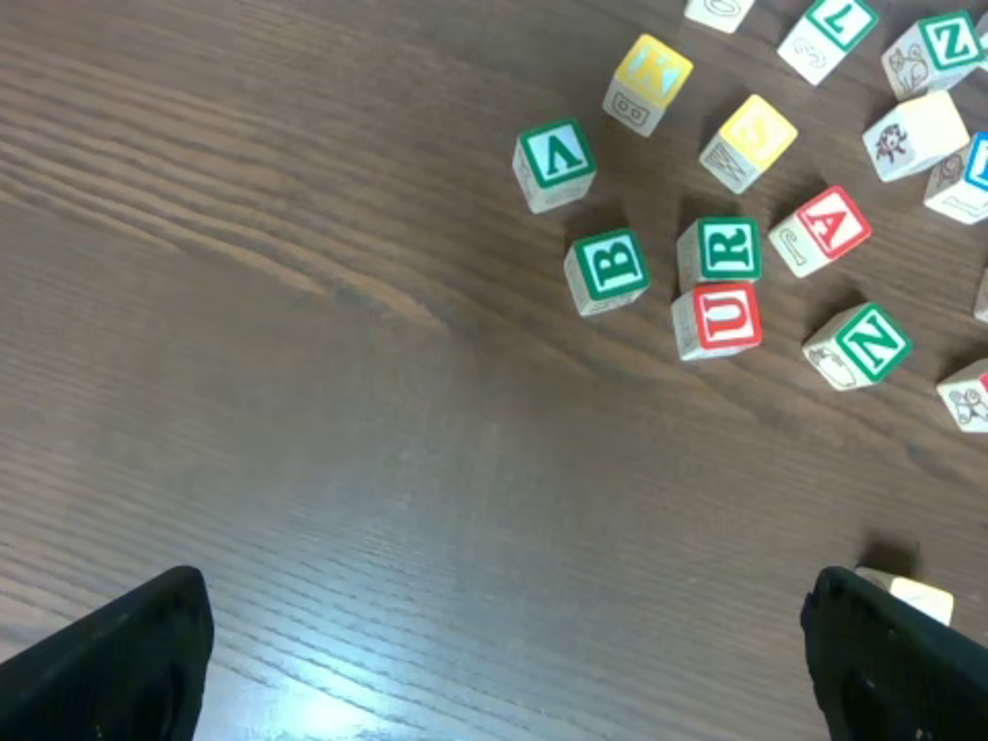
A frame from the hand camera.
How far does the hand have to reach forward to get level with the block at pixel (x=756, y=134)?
27.1 centimeters
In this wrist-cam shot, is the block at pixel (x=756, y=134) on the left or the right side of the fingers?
right
